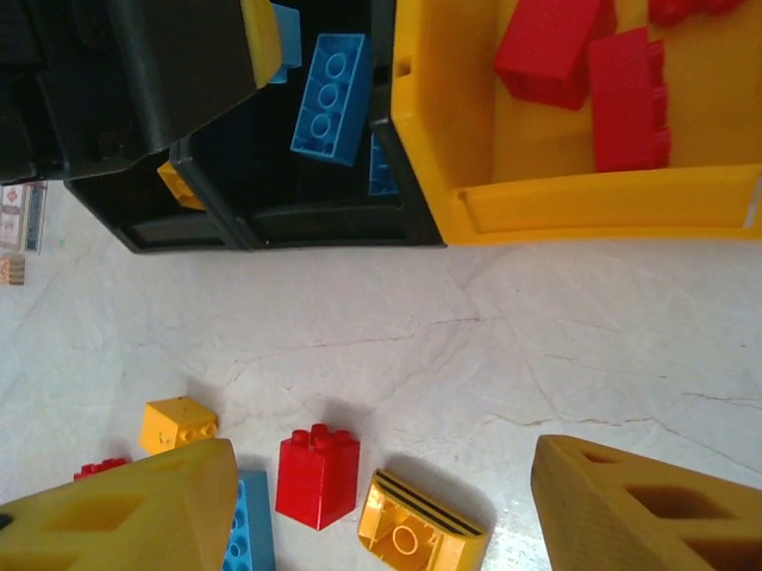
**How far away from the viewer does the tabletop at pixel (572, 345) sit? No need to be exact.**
0.20 m.

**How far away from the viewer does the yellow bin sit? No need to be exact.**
0.16 m.

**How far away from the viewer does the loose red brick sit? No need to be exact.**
0.24 m.

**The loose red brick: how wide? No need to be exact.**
0.04 m.

